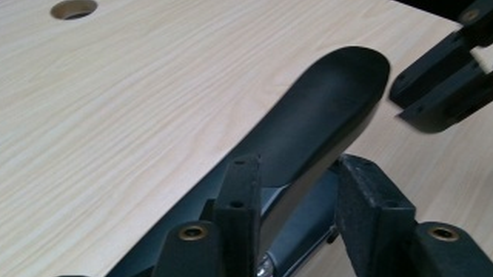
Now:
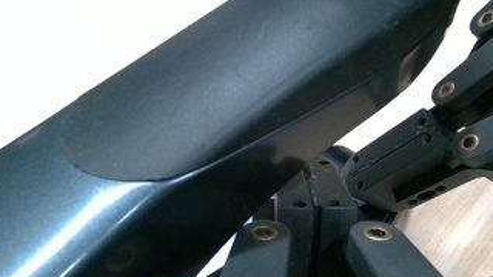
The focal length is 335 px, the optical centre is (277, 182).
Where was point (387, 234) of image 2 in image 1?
on the gripper
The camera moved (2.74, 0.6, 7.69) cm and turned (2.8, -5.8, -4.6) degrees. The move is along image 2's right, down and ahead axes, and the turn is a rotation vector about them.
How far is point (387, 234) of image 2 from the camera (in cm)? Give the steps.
In image 1: it moves with the camera, so can't triangulate
Estimated depth: about 7.7 cm
